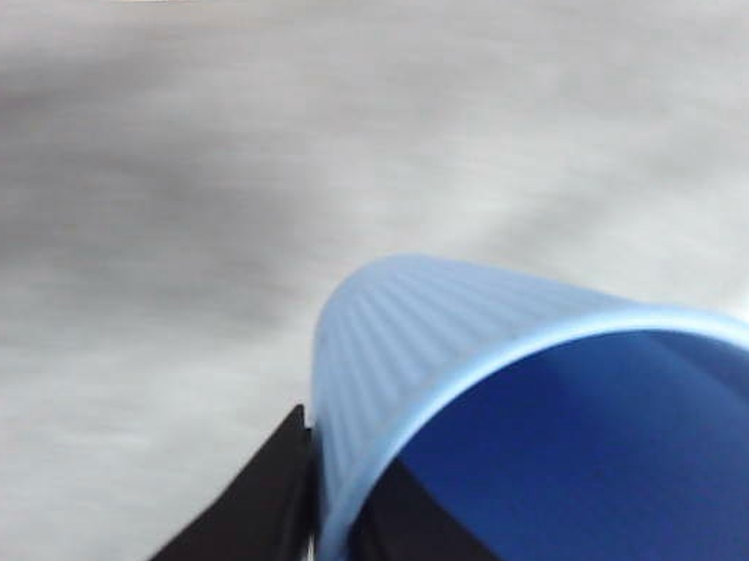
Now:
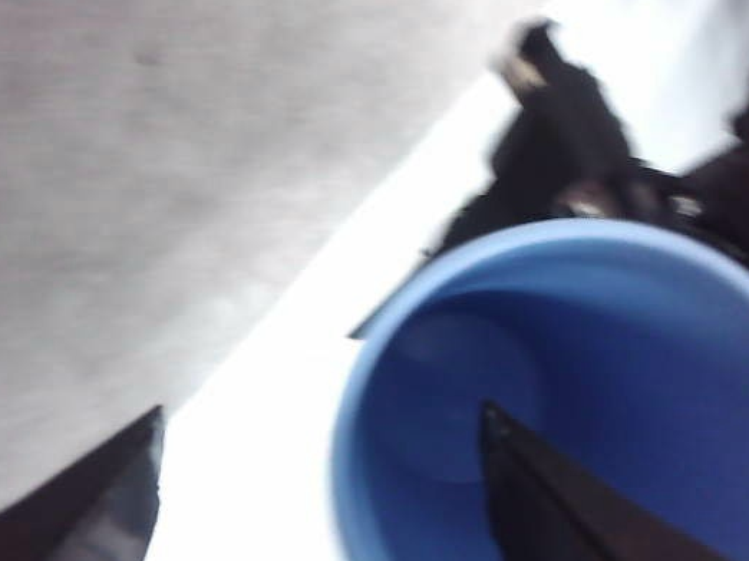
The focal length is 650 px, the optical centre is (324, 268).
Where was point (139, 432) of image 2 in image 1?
on the gripper
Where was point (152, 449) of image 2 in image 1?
on the gripper
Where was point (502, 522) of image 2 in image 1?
on the gripper
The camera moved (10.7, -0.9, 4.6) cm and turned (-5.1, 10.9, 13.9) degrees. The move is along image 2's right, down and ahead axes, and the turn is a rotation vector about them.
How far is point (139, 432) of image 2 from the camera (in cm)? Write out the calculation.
In image 1: it moves with the camera, so can't triangulate
Estimated depth ≈ 11.1 cm
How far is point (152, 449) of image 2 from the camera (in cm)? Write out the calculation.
In image 1: it moves with the camera, so can't triangulate
Estimated depth ≈ 11.0 cm
